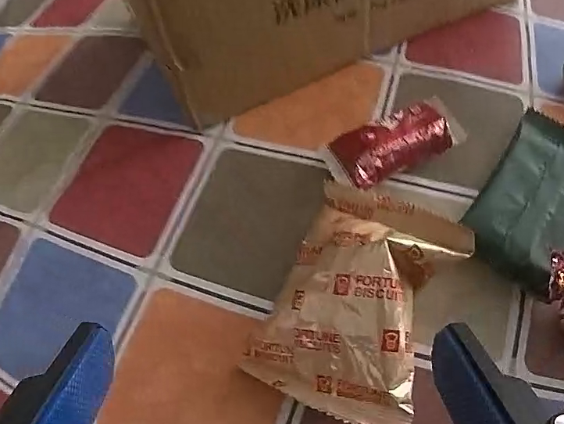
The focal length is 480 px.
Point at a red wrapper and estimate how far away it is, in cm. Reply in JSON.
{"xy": [392, 146], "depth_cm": 19.7}
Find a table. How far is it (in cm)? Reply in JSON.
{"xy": [153, 420], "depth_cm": 16.6}
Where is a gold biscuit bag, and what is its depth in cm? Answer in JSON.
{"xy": [348, 326], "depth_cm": 14.7}
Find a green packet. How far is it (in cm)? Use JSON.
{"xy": [527, 202], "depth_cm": 17.9}
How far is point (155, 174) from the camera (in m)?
0.232
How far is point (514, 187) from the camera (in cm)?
18.4
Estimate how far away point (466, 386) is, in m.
0.090
